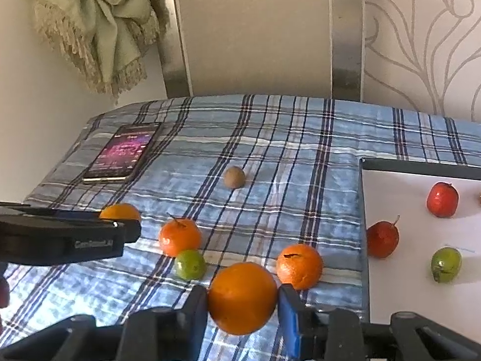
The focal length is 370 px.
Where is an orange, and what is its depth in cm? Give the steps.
Location: (298, 265)
Edge pixels: (279, 256), (321, 276)
Size in the image = sqrt((321 - 279)^2 + (276 - 256)^2) = 47 px
True size ≈ 3.8 cm
Distance from the camera = focal length * true size / size in the image = 370 * 3.8 / 47 = 29.9 cm
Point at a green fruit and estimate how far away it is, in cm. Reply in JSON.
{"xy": [447, 260], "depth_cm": 26.4}
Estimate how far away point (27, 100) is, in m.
0.570
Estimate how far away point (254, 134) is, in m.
0.517
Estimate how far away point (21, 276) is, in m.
0.321
